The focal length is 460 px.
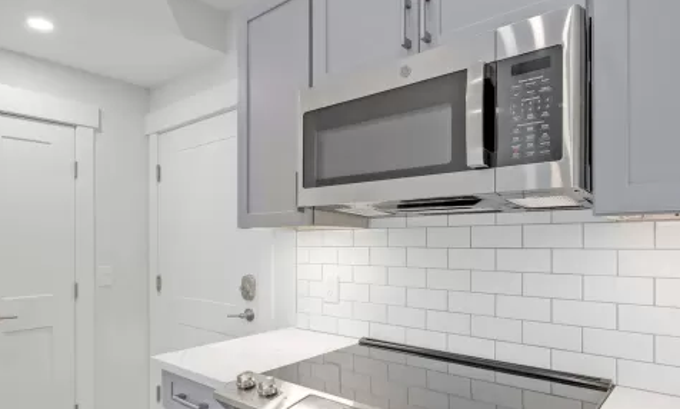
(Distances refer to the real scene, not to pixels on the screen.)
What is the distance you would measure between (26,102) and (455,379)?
265cm

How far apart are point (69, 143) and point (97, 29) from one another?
806mm

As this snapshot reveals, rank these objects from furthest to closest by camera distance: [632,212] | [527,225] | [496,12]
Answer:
[527,225]
[496,12]
[632,212]

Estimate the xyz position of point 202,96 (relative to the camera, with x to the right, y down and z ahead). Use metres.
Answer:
(-0.81, -0.62, 2.68)

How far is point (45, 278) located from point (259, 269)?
1.34 m

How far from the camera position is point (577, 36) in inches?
44.7

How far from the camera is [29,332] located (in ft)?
8.16

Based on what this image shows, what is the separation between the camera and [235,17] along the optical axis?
8.57 ft

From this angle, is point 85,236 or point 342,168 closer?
point 342,168

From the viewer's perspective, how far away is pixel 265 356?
1.68 m

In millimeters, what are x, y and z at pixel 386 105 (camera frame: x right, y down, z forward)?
(128, -282, 1390)

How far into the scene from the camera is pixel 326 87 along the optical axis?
1.52 meters

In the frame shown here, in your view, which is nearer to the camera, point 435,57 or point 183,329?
point 435,57

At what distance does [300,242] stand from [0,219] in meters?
1.72

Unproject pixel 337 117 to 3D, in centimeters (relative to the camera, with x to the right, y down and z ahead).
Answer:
(-1, -27, 150)

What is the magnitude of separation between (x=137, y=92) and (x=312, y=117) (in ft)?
6.87

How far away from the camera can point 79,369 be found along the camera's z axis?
2.67 meters

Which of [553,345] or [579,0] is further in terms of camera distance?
[553,345]

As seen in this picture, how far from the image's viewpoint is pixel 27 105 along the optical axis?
8.35ft

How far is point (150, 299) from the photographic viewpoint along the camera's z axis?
3.08m

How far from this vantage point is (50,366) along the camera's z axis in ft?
8.40

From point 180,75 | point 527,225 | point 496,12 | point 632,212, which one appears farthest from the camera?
point 180,75

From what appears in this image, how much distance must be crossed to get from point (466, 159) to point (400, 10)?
0.54m
